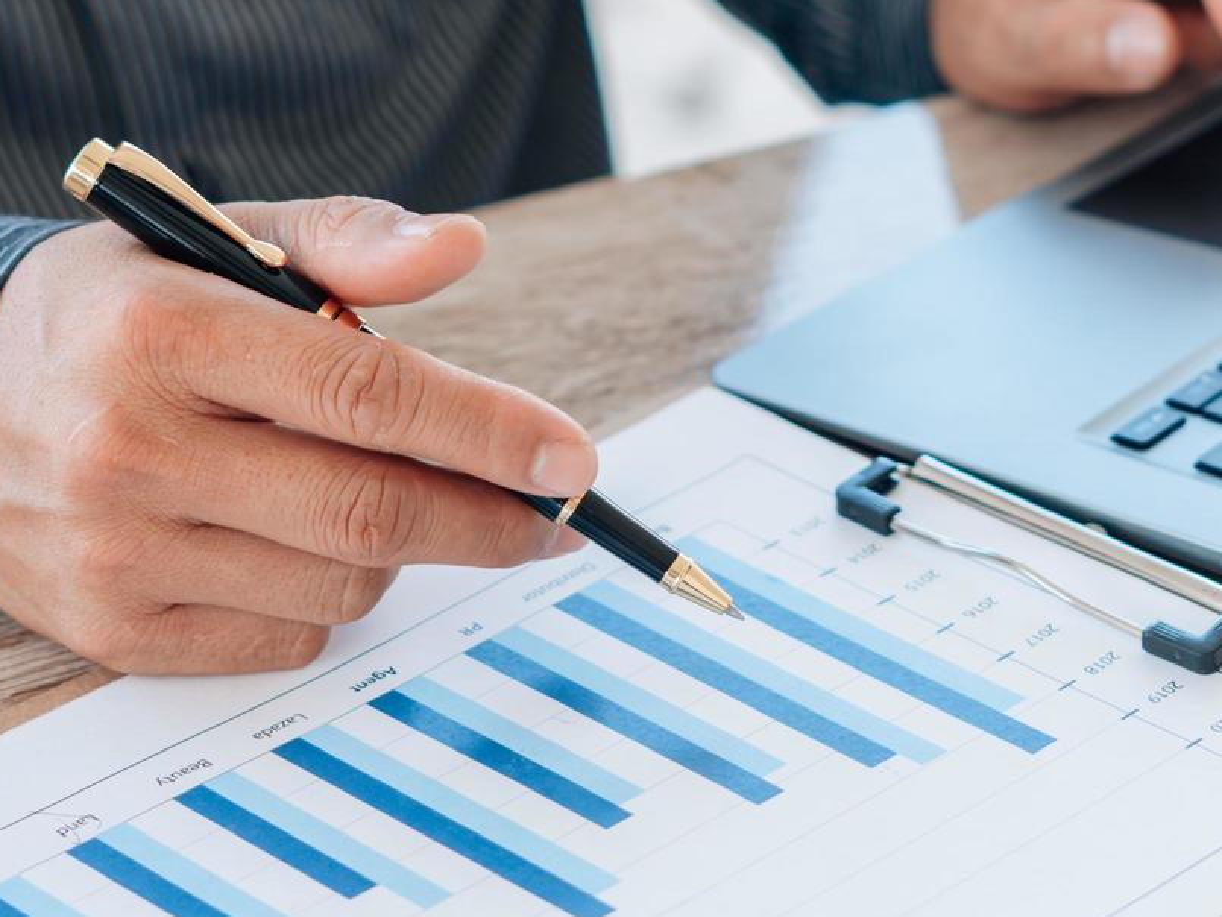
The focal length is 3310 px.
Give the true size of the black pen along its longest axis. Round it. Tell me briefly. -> It comes to about 0.14 meters.
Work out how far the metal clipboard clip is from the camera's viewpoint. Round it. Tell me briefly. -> The camera is 0.60 meters from the metal clipboard clip.
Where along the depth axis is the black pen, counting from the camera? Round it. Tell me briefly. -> 0.58 meters, roughly.
